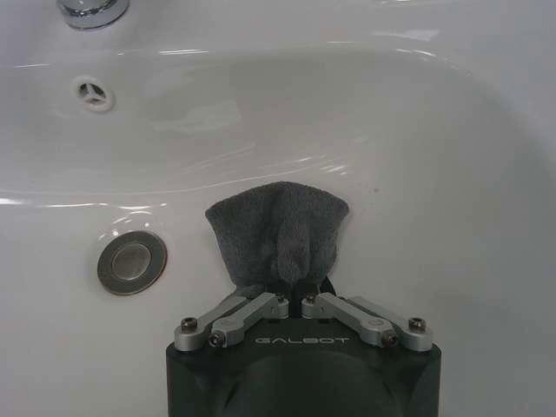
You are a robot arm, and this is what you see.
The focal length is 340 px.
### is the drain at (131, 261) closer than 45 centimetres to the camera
Yes

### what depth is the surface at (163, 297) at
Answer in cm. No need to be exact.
Around 27 centimetres

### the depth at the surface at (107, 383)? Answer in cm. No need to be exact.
Around 24 centimetres

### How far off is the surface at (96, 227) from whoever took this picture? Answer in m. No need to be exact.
Around 0.30 metres

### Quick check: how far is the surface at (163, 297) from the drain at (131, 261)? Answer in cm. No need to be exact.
Around 5 centimetres

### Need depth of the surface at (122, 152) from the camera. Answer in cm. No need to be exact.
Around 28 centimetres

